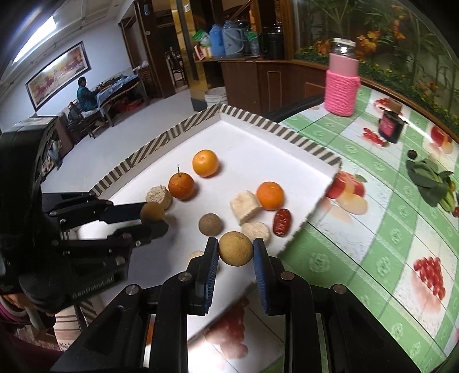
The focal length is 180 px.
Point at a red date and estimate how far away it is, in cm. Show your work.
Location: (283, 219)
Edge pixels: (280, 236), (284, 208)
Size in the image = √((284 - 280)² + (236 - 208)²) = 28 px
Real size ≈ 2.8 cm
Distance from the camera = focal length × real size / size in the image = 180 × 2.8 / 28 = 18.0 cm
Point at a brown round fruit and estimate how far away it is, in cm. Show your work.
Location: (235, 246)
Edge pixels: (235, 231), (235, 266)
Size in the image = 266 - 231 = 35 px
Real size ≈ 2.3 cm
Distance from the camera = focal length × real size / size in the image = 180 × 2.3 / 35 = 11.8 cm
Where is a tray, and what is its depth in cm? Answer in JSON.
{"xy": [255, 150], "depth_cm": 24.9}
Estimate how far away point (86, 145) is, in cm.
240.2
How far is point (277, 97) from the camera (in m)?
1.24
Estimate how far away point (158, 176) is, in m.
0.23
